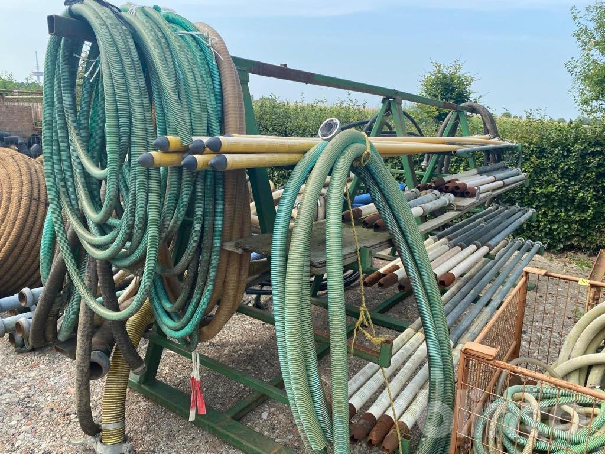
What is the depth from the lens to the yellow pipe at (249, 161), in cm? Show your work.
Opposite edges: (208, 163), (299, 160)
Real size across the view ≈ 36.4 cm
Size in the image = √((299 - 208)² + (163 - 160)²) = 91 px
Focal length ≈ 450 px
Depth = focal length · real size / size in the image = 450 · 36.4 / 91 = 180.0 cm
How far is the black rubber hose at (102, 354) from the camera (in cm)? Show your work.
Opposite edges: (105, 323), (99, 378)
Real size across the view ≈ 30.7 cm
Size in the image = √((105 - 99)² + (378 - 323)²) = 55 px
Depth = focal length · real size / size in the image = 450 · 30.7 / 55 = 251.2 cm
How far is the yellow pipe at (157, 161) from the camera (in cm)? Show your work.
Opposite edges: (137, 160), (183, 157)
Real size across the view ≈ 17.4 cm
Size in the image = √((183 - 137)² + (160 - 157)²) = 46 px
Depth = focal length · real size / size in the image = 450 · 17.4 / 46 = 170.2 cm
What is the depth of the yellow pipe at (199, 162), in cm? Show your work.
Opposite edges: (181, 165), (217, 155)
Real size across the view ≈ 13.3 cm
Size in the image = √((217 - 181)² + (165 - 155)²) = 37 px
Depth = focal length · real size / size in the image = 450 · 13.3 / 37 = 161.8 cm
